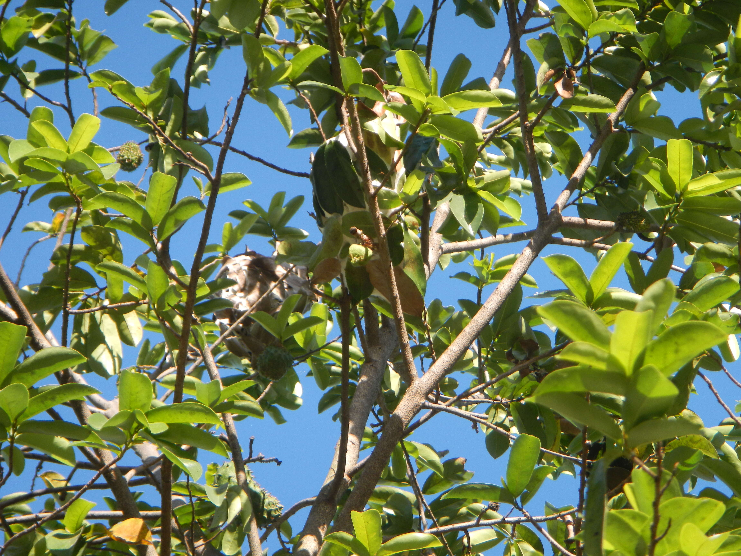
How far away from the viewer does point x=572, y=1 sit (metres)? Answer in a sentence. Point x=572, y=1 sits about 1.46 m away.
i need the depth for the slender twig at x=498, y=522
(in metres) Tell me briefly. Around 1.34 m.
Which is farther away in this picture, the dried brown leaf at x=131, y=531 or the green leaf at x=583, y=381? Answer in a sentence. The dried brown leaf sits farther back.
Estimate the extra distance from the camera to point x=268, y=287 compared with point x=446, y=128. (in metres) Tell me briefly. Close to 0.52 m.
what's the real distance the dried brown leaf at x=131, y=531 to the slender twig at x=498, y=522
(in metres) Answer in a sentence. I'd say 0.54 m.
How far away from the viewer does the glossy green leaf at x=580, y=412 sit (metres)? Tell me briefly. Roughly 1.05 m from the viewpoint.
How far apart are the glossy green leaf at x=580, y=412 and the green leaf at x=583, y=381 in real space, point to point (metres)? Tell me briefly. approx 0.05 m
